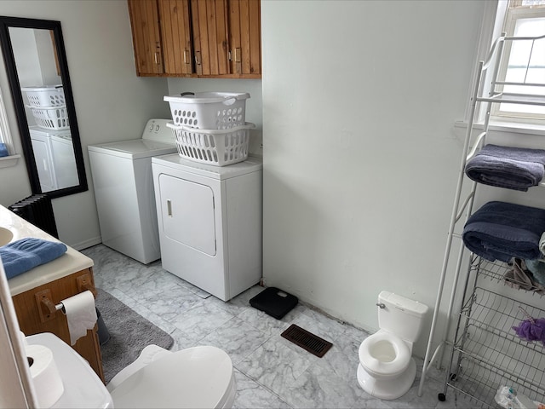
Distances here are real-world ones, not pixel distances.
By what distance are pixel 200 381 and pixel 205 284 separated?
135 cm

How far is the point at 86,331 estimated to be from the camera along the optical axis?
1.46m

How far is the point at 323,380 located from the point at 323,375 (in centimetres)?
4

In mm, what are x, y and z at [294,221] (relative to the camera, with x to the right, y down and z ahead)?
(145, 111, 2459)

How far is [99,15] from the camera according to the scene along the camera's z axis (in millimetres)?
2990

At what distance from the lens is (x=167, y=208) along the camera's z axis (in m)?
2.73

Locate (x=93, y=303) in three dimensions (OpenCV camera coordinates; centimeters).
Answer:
(-68, 38, 140)

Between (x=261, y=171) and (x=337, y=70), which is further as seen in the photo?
(x=261, y=171)

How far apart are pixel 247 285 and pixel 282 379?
86 cm

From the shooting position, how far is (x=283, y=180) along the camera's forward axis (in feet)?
7.98

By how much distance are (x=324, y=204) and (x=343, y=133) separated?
457mm

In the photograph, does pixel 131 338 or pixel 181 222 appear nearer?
pixel 131 338

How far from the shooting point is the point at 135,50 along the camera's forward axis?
3.22 m

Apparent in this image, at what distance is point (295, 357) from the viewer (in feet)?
6.91

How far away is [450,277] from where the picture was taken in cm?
189

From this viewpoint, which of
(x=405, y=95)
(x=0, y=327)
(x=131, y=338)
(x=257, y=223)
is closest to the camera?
(x=0, y=327)

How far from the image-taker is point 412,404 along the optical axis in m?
1.81

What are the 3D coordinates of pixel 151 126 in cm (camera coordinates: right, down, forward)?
(-112, -72, 341)

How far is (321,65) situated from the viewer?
6.72 feet

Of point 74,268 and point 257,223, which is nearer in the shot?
point 74,268

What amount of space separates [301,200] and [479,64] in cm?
127

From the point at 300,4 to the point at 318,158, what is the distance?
0.85 meters

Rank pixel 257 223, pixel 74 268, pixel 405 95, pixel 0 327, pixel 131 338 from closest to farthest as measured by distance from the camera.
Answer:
pixel 0 327 → pixel 74 268 → pixel 405 95 → pixel 131 338 → pixel 257 223
